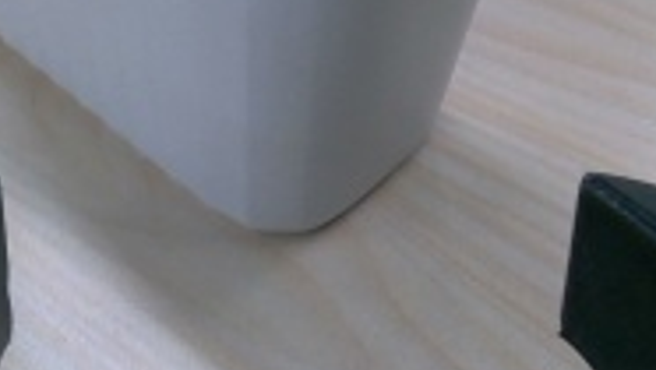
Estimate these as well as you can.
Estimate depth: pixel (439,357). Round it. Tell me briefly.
Close to 6 inches.

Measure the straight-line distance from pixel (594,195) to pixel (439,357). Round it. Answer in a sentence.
I'd say 3 inches.

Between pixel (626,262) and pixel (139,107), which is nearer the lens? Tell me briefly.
Closer: pixel (626,262)

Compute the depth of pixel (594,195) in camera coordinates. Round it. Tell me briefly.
Depth: 4 inches.

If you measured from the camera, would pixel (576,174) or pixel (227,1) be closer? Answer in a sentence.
I'd say pixel (227,1).

